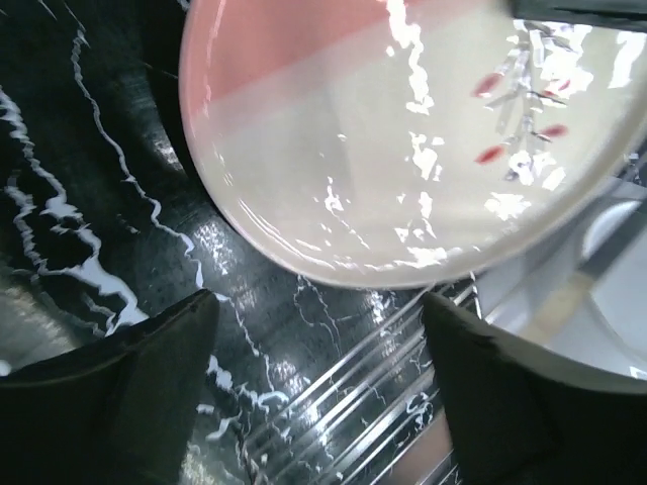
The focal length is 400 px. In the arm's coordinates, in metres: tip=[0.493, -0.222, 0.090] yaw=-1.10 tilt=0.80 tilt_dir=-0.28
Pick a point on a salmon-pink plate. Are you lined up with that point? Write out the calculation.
Salmon-pink plate: at (387, 143)
Going straight down, the gripper lands at: (241, 247)
Offset right in the picture ≈ 0.052 m
Offset up in the picture ≈ 0.054 m
Picture right, in the arm's axes = (cos(yaw), sin(yaw)) = (cos(-1.10), sin(-1.10)) = (0.454, -0.891)
Picture up, in the arm's axes = (-sin(yaw), cos(yaw)) = (0.891, 0.454)
Move = offset right × picture right + offset up × picture up = 0.052 × (0.454, -0.891) + 0.054 × (0.891, 0.454) = (0.072, -0.022) m
Goal = tip + move = (0.493, -0.222) + (0.072, -0.022) = (0.565, -0.244) m
Length of the move = √(0.072² + (-0.022)²) = 0.075 m
Lined up (within 0.02 m)? 0.075 ≥ 0.02, so no
